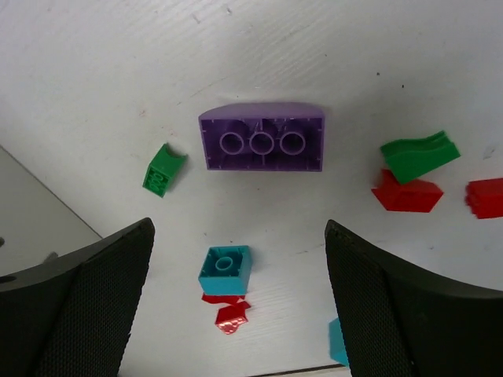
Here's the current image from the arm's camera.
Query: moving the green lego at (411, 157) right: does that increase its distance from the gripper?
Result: yes
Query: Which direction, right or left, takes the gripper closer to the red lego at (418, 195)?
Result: right
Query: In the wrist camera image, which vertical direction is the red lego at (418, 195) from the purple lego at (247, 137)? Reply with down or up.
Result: down
